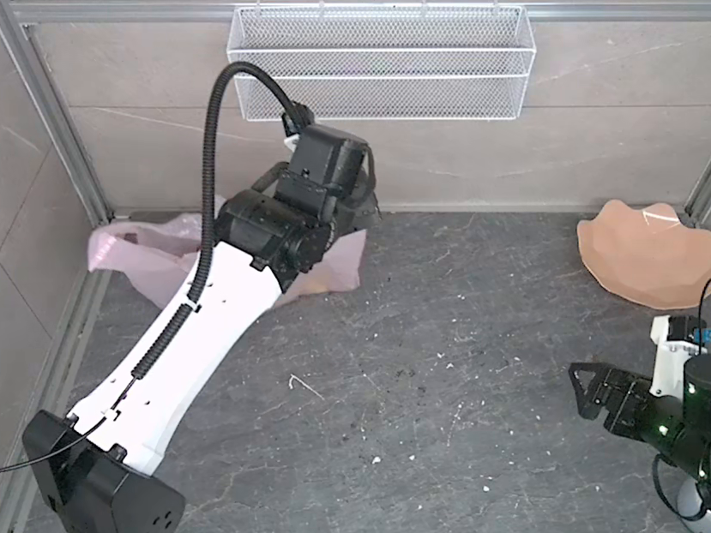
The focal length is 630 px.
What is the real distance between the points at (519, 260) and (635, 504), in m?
0.454
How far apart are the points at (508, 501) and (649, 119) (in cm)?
69.9
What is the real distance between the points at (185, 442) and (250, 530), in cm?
17.0
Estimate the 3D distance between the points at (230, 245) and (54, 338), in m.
0.757
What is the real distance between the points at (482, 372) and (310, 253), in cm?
54.7
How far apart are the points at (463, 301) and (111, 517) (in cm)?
75.9
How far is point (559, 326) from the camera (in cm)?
106.5
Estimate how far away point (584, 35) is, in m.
0.985
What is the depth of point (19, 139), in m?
0.994
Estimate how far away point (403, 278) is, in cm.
112.4
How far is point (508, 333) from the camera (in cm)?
105.2
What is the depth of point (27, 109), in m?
1.035
